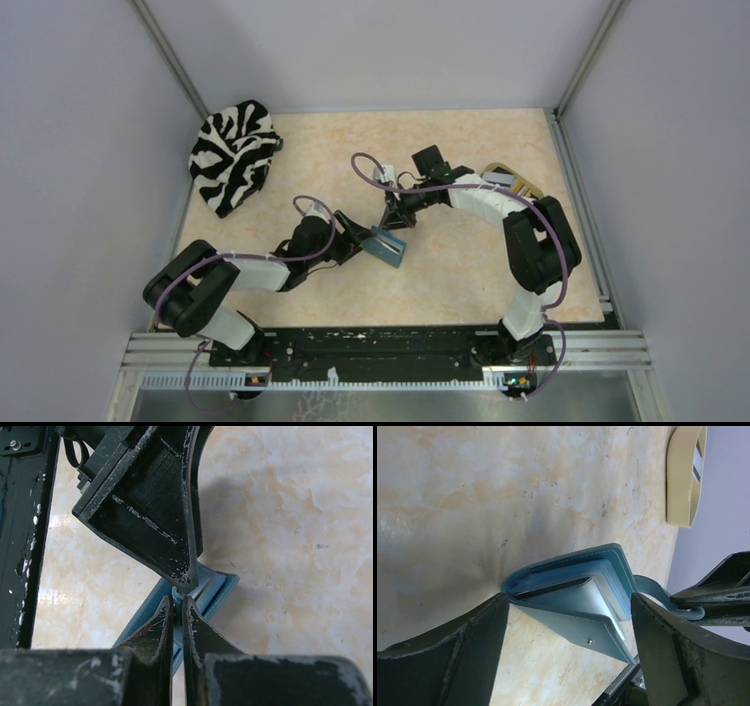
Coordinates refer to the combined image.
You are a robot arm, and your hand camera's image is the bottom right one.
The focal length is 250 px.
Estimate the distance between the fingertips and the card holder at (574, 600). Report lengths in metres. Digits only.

0.004

